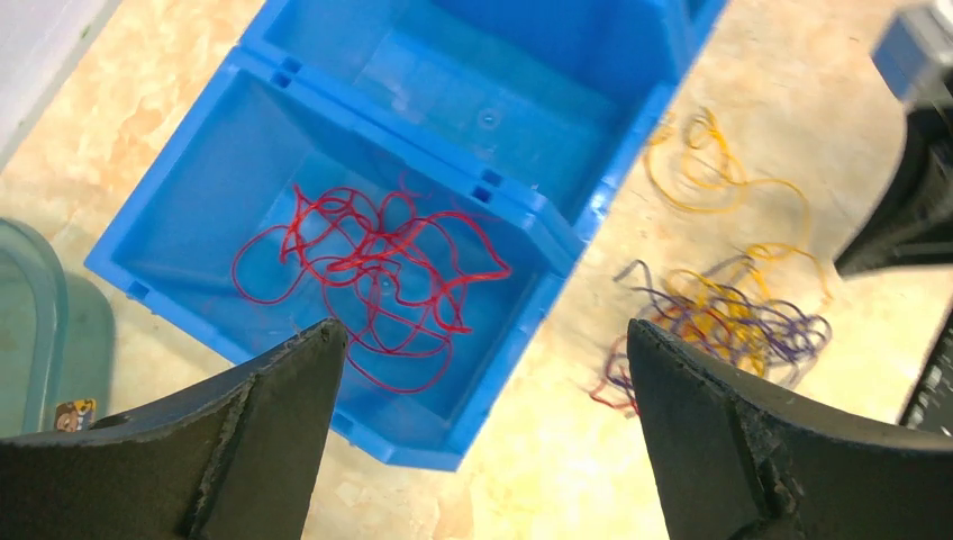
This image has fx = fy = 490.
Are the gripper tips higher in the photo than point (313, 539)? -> yes
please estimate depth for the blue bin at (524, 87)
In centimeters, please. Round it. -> 39 cm
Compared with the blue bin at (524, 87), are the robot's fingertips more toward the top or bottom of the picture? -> bottom
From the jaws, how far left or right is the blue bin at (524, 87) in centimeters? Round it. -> 3 cm to the right
